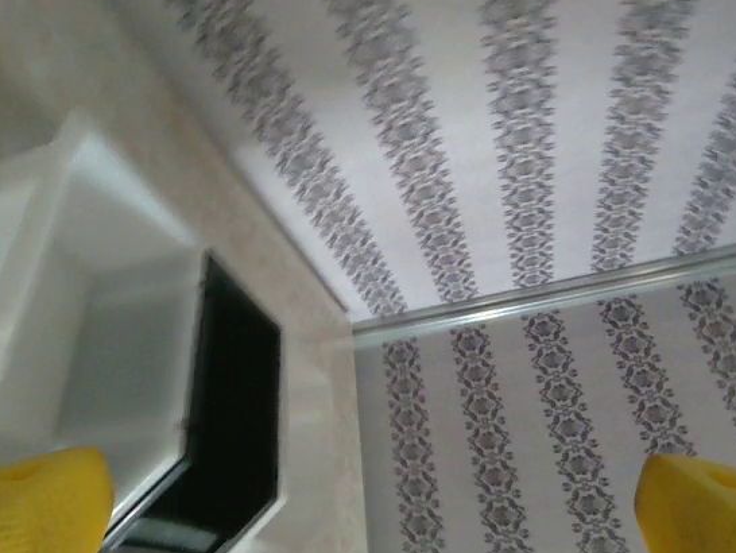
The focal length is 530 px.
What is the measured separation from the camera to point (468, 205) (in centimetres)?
76.1

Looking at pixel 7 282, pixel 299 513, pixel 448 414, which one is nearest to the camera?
pixel 7 282

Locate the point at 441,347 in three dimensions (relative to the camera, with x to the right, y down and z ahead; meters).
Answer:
(0.138, 0.133, 0.999)

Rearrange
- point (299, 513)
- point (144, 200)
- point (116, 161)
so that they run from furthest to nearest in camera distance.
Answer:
1. point (299, 513)
2. point (144, 200)
3. point (116, 161)

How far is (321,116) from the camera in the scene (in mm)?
598

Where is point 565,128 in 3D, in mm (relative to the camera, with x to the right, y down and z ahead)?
(241, -180, 648)

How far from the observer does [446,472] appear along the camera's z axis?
88.5 centimetres

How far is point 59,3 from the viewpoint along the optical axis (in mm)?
384

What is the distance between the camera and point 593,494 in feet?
2.65

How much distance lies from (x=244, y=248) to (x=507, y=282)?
527 millimetres

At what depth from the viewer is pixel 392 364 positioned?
100.9cm

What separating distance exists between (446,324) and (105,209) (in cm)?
77.8

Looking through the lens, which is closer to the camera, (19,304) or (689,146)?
(19,304)

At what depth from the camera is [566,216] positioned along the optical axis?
2.623 feet

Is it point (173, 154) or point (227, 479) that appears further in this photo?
point (173, 154)

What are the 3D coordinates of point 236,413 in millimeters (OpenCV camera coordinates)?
(-101, 105, 405)

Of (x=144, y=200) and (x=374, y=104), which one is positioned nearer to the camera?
(x=144, y=200)

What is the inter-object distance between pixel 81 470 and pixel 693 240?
3.269ft

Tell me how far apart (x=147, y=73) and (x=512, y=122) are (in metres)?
0.40

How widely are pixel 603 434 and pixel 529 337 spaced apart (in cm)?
20.3

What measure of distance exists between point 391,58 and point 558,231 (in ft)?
1.40

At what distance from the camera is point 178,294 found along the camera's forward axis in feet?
1.06

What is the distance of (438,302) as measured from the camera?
3.286 feet
